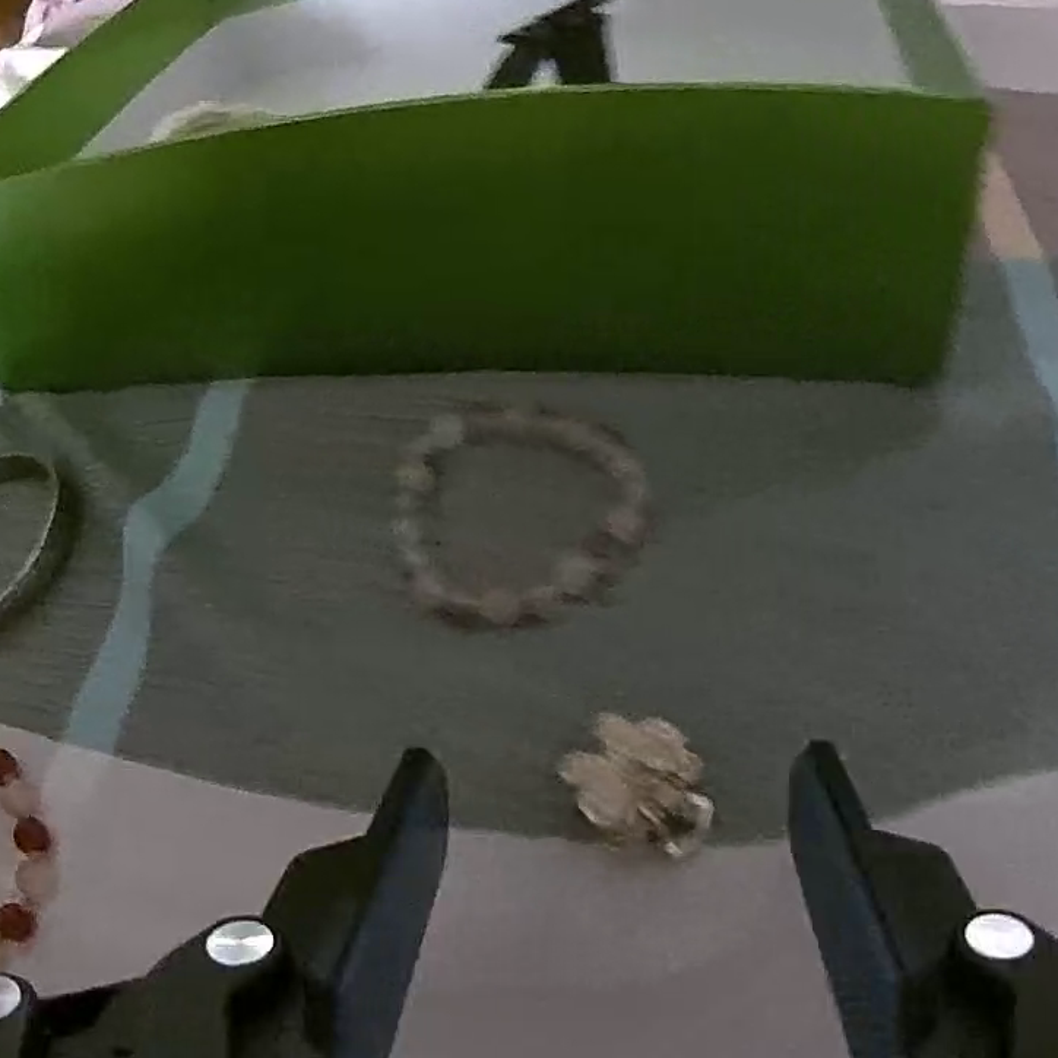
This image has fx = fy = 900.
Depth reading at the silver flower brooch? It's 5.8 in away.
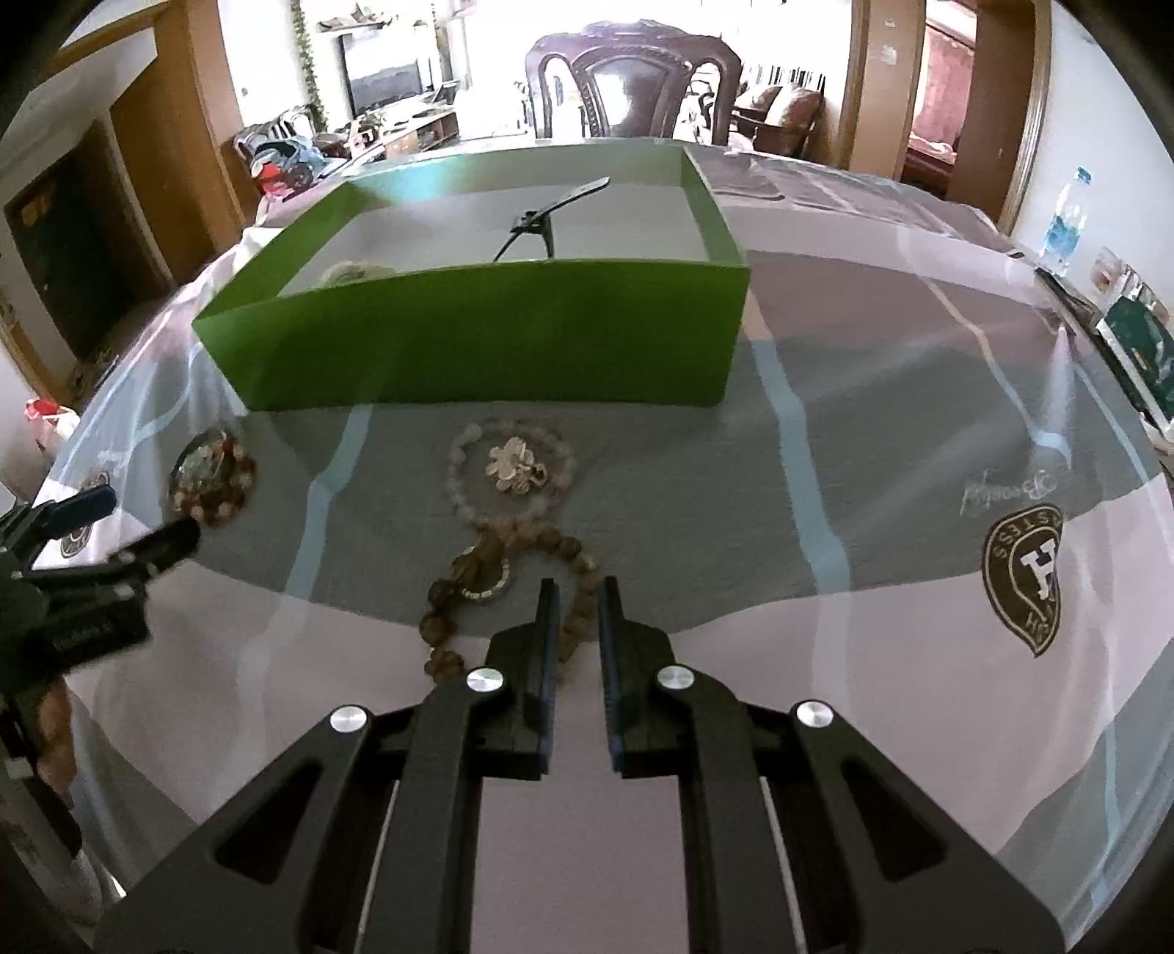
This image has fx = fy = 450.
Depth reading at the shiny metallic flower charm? It's 6.9 in away.
